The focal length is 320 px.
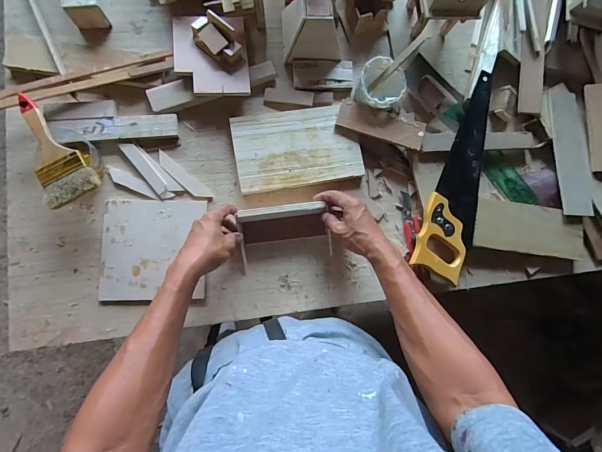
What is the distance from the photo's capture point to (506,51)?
653 millimetres

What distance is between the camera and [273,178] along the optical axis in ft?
1.95

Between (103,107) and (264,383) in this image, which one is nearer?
(264,383)

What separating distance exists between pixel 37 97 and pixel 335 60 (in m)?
0.54

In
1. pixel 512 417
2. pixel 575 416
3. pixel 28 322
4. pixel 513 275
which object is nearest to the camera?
pixel 512 417

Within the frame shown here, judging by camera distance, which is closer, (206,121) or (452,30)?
(206,121)

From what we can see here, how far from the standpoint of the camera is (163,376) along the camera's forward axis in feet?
1.21

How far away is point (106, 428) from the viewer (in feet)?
1.01

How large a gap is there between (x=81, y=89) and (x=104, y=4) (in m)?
0.18

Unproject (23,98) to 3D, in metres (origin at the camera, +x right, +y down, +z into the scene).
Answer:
(-0.447, -0.205, 0.522)

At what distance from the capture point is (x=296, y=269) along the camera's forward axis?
23.30 inches

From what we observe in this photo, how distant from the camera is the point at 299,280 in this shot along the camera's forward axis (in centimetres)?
58.9

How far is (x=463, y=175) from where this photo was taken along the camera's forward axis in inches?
24.11

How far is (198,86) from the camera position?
1.905 ft

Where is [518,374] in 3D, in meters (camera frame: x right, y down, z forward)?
(1.016, 0.695, 1.512)

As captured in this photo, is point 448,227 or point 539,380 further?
point 539,380

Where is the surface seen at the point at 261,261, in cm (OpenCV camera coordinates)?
(-7.1, 6.5, 58.9)

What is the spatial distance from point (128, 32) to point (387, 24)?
527 mm

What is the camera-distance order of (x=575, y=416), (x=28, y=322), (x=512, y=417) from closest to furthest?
(x=512, y=417)
(x=28, y=322)
(x=575, y=416)

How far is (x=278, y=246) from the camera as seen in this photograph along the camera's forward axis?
1.969 ft

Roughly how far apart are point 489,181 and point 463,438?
1.667 ft

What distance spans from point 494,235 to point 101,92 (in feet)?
2.56

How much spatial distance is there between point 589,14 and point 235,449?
945 mm
